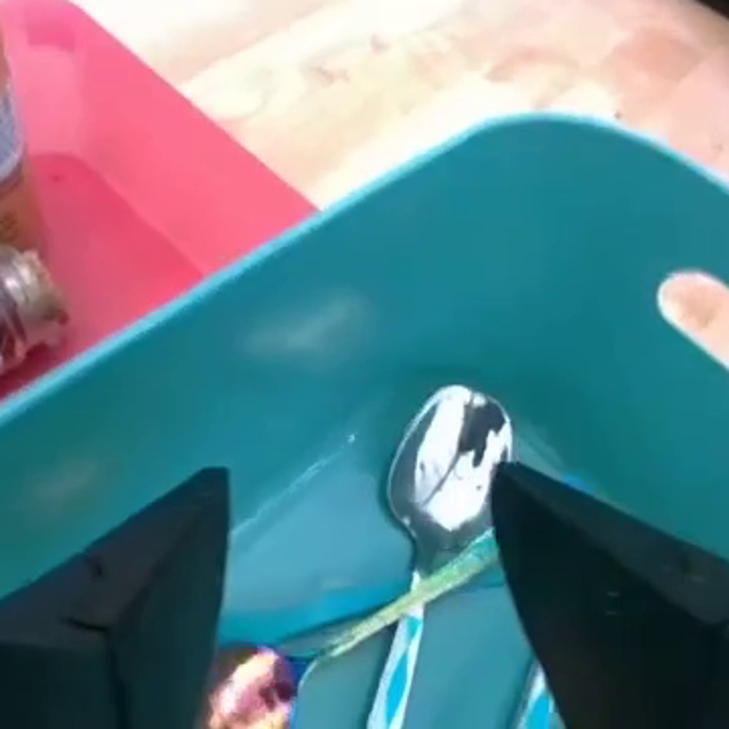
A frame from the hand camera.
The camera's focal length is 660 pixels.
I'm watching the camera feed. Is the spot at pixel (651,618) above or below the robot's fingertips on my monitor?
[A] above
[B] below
B
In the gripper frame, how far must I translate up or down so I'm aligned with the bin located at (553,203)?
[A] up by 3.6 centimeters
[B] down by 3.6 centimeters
A
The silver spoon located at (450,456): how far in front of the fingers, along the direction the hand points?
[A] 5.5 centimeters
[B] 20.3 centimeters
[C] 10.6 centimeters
C
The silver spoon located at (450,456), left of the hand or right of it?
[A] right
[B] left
A
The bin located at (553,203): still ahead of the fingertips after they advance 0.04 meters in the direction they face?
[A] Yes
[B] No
A
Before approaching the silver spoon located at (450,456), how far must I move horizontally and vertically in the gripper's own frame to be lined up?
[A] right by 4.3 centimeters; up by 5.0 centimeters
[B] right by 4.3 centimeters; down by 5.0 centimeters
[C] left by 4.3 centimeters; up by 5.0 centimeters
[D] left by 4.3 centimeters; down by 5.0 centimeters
B
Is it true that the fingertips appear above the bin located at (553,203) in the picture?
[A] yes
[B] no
B
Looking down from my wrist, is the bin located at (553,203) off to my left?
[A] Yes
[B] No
B
